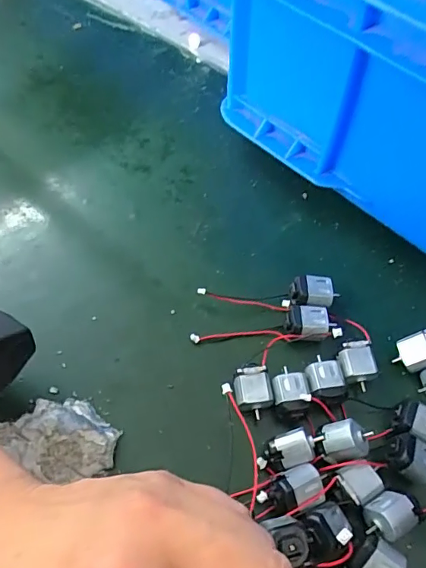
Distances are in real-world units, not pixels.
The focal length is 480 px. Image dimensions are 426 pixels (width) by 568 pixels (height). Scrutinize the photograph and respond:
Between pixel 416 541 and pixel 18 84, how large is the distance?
0.443 meters

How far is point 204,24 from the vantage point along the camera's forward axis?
413mm

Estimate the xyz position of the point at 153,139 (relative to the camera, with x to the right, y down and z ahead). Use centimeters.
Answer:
(-4.4, -10.8, 36.4)

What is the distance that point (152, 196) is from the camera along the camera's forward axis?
33.5 centimetres

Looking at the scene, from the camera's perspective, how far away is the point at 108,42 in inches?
16.92

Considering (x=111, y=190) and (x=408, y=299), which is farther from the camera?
(x=111, y=190)

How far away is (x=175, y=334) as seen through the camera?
0.920 ft

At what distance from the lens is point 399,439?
23.4 centimetres

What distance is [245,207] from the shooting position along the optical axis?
0.330 meters

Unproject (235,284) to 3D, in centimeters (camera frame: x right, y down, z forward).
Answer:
(1.4, 0.0, 29.6)

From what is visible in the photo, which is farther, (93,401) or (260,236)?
(260,236)

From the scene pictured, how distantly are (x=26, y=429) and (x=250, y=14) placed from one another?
0.263 metres

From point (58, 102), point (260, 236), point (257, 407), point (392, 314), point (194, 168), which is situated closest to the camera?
point (257, 407)

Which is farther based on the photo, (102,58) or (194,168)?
(102,58)

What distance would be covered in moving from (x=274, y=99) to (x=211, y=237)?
0.316 feet

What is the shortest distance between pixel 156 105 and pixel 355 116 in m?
0.174

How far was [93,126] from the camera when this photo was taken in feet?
1.231

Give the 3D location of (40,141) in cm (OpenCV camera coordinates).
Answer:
(-13.3, -10.9, 37.6)

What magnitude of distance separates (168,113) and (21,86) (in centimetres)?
13.8

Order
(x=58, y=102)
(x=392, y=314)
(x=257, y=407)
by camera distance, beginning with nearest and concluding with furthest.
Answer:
(x=257, y=407), (x=392, y=314), (x=58, y=102)

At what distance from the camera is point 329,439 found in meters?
0.230

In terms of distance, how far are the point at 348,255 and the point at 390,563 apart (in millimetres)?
175

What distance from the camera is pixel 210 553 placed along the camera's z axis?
12.5cm
